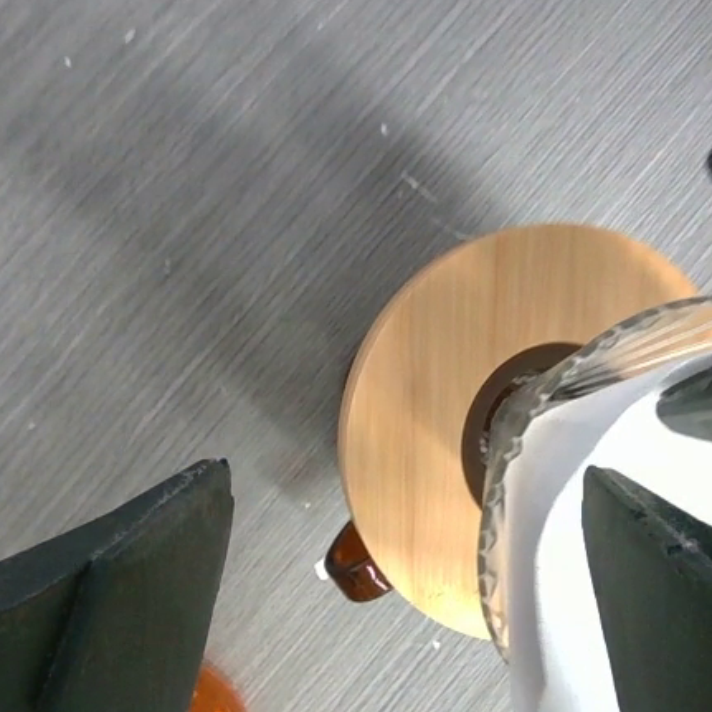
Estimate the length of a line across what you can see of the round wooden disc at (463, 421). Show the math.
Real span: about 13.0 cm
Opposite edges: (355, 602), (583, 225)
Span in pixels = sqrt((583 - 355)^2 + (602 - 225)^2) = 441 px
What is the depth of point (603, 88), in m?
0.29
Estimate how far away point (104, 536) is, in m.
0.10
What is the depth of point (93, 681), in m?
0.09
